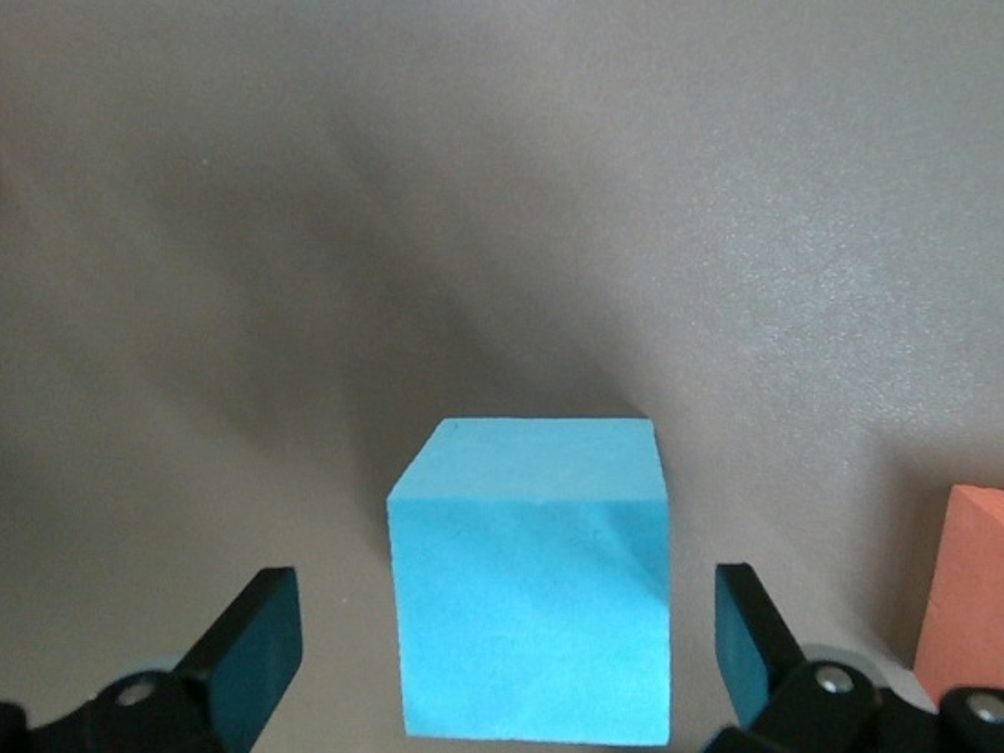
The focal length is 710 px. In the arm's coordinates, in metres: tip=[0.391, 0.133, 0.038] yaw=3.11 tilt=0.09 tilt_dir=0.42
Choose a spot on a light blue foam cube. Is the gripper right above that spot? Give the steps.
Light blue foam cube: pixel (533, 578)
Going straight down, the gripper lands at: (508, 574)
Offset right in the image: about 0.008 m
Offset up in the image: about 0.007 m
Image right, in the arm's axes = (cos(yaw), sin(yaw)) = (cos(3.11), sin(3.11)) = (-1.000, 0.032)
Image up, in the arm's axes = (-sin(yaw), cos(yaw)) = (-0.032, -1.000)
Move = offset right * image right + offset up * image up = 0.008 * (-1.000, 0.032) + 0.007 * (-0.032, -1.000) = (-0.008, -0.007) m
New position = tip + move = (0.391, 0.133) + (-0.008, -0.007) = (0.383, 0.126) m
Distance to move = sqrt((-0.008)^2 + (-0.007)^2) = 0.011 m
Lined up (within 0.02 m)? 0.011 < 0.02, so yes
